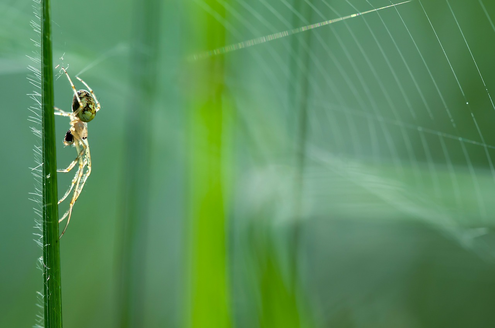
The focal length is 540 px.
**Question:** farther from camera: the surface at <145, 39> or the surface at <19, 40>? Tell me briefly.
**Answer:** Looks like the surface at <145, 39>.

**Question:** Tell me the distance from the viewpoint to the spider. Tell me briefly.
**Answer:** 68 millimetres.

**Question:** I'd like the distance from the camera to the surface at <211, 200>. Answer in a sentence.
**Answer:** The depth is 68 millimetres.

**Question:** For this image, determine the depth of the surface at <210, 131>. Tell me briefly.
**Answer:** Estimated at 68 millimetres.

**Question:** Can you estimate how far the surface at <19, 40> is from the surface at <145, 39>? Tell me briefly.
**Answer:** approx 25 millimetres

